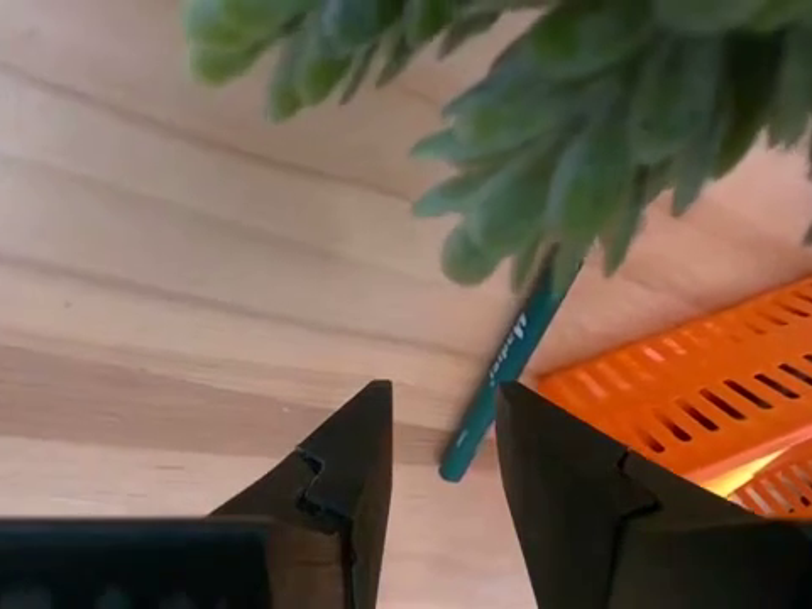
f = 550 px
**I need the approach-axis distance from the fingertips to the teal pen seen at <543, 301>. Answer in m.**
I'd say 0.048 m.

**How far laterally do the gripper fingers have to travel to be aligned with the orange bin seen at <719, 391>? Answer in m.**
Around 0.072 m right.

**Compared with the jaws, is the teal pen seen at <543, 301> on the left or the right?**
The teal pen seen at <543, 301>? right.

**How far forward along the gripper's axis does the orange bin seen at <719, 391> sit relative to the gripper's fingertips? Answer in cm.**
Around 2.8 cm forward.

